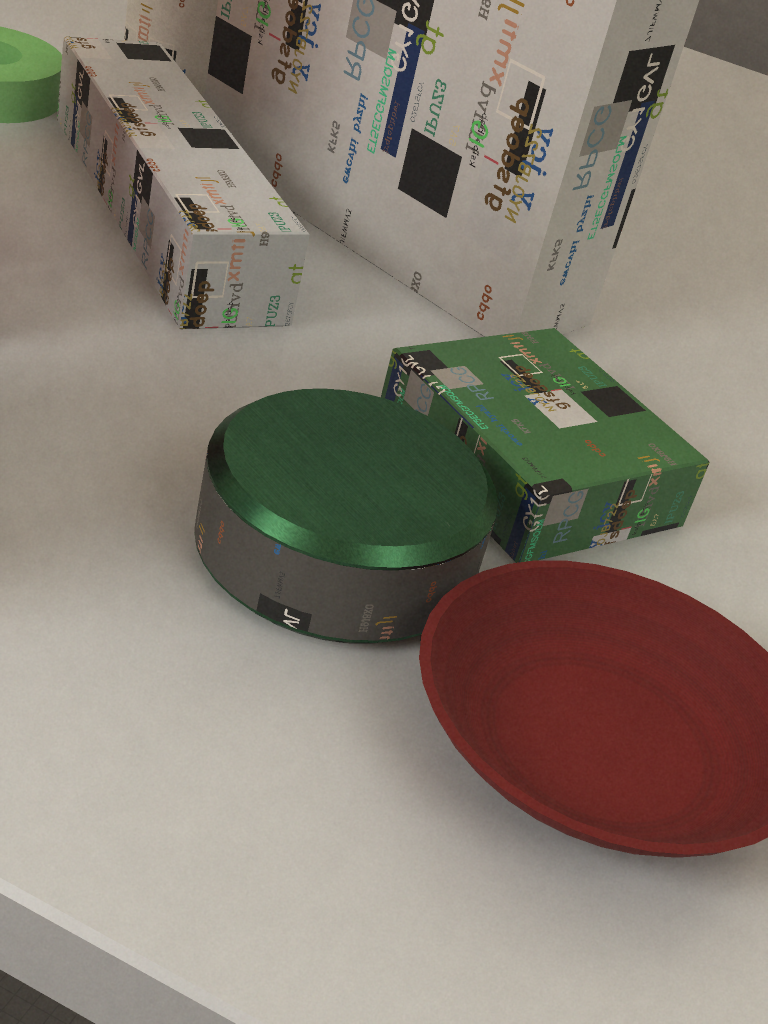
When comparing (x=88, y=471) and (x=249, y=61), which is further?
(x=249, y=61)

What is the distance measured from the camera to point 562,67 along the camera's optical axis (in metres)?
0.496

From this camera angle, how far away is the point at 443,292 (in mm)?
567

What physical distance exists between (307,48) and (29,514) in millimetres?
263

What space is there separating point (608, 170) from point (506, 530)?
165 millimetres

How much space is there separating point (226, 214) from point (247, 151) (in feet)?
0.413

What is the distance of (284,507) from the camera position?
381mm

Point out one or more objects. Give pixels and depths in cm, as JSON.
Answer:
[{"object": "bowl", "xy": [605, 705], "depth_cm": 39.2}]

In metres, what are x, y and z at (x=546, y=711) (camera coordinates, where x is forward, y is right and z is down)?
(0.384, 0.044, 0.054)

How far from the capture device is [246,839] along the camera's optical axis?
33.2 cm

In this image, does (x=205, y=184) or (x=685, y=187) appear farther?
(x=685, y=187)

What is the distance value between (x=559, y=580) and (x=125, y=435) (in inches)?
5.80

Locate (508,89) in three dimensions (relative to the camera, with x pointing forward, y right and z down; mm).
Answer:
(515, 45, -153)

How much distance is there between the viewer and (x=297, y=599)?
38.3 cm

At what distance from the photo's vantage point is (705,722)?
1.288ft

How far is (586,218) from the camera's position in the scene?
0.538 meters

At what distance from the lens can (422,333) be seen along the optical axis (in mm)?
552

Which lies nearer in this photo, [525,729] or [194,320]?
[525,729]
